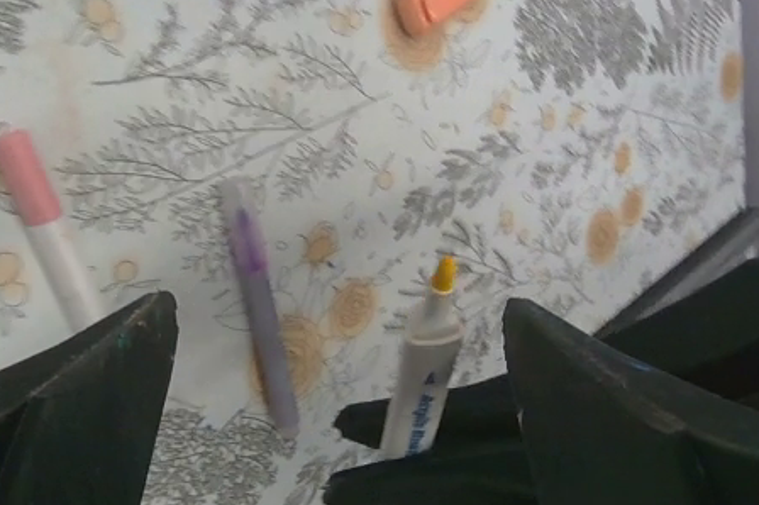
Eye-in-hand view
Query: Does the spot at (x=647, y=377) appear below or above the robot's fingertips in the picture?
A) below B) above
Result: A
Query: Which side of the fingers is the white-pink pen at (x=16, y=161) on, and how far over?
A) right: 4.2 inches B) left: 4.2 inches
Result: B
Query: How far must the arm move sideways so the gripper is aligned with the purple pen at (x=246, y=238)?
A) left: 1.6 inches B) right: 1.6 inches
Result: A
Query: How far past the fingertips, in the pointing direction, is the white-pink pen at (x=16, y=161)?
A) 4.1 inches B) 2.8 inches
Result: B
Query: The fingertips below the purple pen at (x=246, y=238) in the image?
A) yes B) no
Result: A
